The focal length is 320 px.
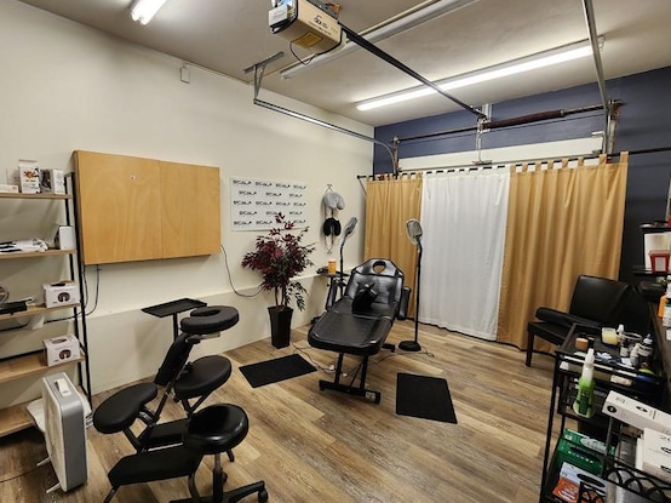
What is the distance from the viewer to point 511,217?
390 cm

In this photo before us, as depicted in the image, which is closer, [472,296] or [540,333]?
[540,333]

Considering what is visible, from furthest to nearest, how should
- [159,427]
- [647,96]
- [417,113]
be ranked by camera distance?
[417,113], [647,96], [159,427]

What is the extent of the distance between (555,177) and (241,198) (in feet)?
11.2

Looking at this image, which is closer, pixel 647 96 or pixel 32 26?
pixel 32 26

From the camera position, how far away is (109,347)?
2.62 metres

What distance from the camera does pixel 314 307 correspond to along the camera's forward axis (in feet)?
15.0

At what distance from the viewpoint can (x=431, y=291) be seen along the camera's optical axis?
4569 millimetres

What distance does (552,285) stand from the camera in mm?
3669

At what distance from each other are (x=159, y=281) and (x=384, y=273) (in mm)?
2381

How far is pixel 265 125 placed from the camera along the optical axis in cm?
378

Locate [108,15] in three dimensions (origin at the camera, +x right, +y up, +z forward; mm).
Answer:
(-1663, 1724, 2269)

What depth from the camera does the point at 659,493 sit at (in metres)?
1.32

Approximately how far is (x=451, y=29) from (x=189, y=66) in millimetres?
2339

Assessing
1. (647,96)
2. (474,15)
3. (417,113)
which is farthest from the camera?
(417,113)

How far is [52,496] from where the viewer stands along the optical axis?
5.42 ft

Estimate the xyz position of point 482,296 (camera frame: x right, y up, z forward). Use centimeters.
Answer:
(182, -56, 416)

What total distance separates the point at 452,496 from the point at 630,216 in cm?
329

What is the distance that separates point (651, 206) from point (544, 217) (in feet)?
2.79

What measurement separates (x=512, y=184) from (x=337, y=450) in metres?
3.40

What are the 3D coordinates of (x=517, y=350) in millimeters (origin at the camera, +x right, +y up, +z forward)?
(2074, -1142, 3835)

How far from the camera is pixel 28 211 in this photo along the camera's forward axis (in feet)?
7.14

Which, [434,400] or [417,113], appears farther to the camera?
[417,113]
